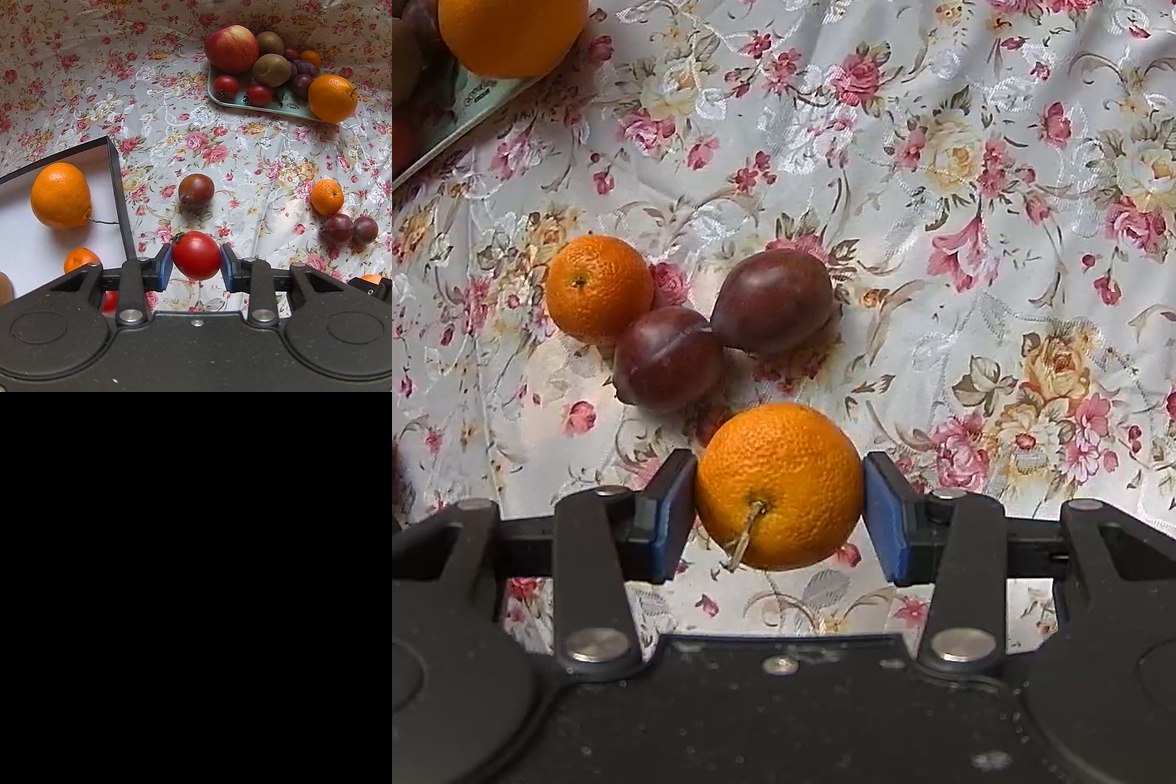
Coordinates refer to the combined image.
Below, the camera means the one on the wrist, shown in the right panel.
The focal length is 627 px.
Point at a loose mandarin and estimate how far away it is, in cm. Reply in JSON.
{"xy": [598, 287], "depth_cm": 20.7}
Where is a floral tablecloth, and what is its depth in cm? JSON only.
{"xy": [935, 99], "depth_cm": 22.1}
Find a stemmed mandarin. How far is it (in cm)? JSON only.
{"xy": [778, 486], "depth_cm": 11.5}
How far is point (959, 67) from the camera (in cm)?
22.2
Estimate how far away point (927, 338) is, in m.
0.211
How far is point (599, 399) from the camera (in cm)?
22.9
